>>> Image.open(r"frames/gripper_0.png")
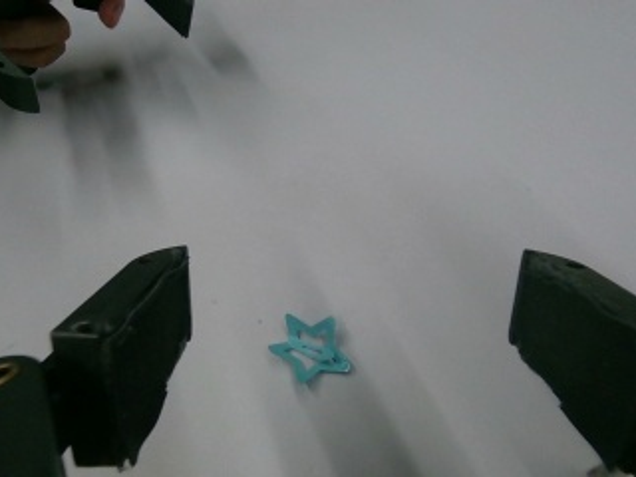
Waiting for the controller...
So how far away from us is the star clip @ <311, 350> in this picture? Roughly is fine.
The camera is 16 cm from the star clip @ <311, 350>.
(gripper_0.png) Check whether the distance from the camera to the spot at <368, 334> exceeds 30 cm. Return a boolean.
False
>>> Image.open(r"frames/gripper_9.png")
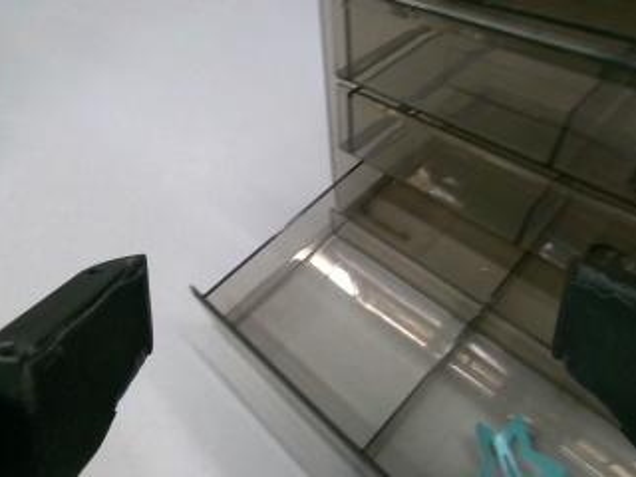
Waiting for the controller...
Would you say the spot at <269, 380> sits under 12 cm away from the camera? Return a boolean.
False
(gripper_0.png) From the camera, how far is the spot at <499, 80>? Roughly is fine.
That's 23 cm.
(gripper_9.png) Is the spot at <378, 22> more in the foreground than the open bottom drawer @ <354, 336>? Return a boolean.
True
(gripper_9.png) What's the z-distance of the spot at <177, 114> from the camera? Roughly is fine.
27 cm from the camera.
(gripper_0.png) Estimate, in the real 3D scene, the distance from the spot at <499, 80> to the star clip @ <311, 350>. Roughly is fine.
Around 18 cm.
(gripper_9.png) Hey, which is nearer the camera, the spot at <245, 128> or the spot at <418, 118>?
Closer: the spot at <418, 118>
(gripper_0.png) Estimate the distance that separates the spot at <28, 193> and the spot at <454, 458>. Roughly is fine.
Roughly 25 cm in a straight line.
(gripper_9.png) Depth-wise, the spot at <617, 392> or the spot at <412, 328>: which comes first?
Should be the spot at <617, 392>.
